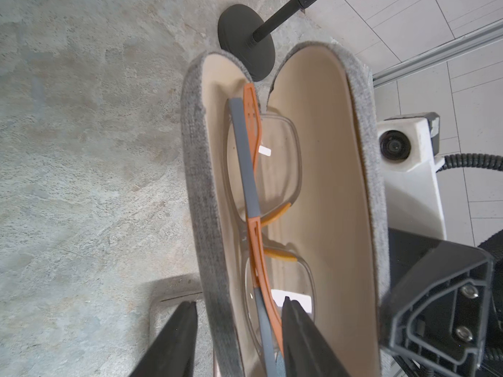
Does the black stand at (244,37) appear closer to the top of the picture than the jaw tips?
yes
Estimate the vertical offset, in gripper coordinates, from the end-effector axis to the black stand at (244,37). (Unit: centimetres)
up: 9.2
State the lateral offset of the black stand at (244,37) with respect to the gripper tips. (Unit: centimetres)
right: 0.6
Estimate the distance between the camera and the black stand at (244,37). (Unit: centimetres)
38.3
